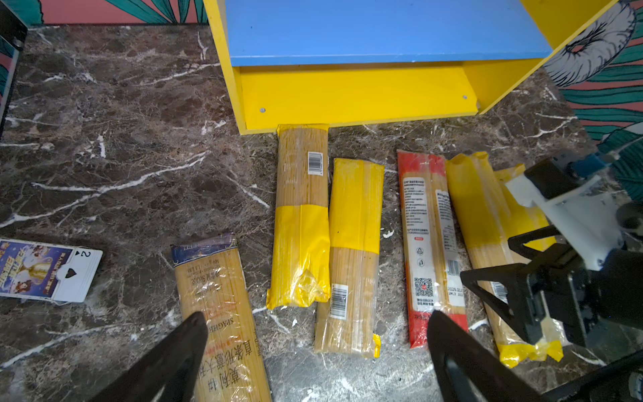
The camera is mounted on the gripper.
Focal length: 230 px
[request] What forward advance puts the fingertips level with the red-ended pack at pixel (428, 244)?
A) 323 mm
B) 209 mm
C) 501 mm
[reply] B
[request] right shift needed to reach the red-ended pack at pixel (428, 244)?
A) No
B) Yes
[reply] B
[request] What's the distance from my viewpoint to the blue-ended pack at pixel (223, 313)?
A) 389 mm
B) 271 mm
[reply] B
[request] how far is the blue-ended pack at pixel (223, 313) off the gripper centerline, left or right?
A) 111 mm right
B) 111 mm left
[reply] B
